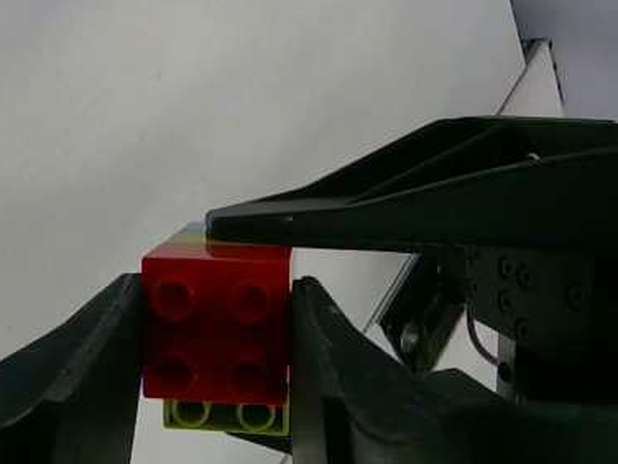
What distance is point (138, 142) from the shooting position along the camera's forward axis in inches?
13.49

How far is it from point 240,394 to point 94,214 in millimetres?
217

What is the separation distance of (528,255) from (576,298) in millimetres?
18

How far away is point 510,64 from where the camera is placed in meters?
0.68

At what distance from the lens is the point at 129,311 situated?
0.400 feet

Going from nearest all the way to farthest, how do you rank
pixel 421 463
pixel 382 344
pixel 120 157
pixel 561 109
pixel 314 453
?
pixel 421 463
pixel 314 453
pixel 120 157
pixel 382 344
pixel 561 109

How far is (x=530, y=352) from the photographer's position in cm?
18.9

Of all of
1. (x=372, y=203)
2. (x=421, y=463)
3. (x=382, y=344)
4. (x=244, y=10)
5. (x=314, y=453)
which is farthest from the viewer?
(x=382, y=344)

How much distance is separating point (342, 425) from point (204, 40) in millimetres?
331

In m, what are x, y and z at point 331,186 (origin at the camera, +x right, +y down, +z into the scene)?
(0.006, -0.012, 0.174)

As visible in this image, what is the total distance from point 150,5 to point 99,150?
0.272 feet

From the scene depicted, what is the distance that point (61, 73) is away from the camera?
0.988 ft

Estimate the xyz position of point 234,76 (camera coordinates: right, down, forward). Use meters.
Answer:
(-0.046, -0.095, 0.389)

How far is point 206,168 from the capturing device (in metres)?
0.38

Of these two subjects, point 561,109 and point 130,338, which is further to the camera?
point 561,109

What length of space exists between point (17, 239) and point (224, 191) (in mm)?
137

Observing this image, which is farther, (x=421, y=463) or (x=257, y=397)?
(x=257, y=397)

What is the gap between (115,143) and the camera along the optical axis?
332 mm

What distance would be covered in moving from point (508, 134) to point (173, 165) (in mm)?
233

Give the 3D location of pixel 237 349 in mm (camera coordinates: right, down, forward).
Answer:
(-16, 25, 138)

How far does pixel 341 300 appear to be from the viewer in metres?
0.51

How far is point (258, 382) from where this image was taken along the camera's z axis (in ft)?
0.46

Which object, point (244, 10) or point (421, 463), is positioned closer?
point (421, 463)
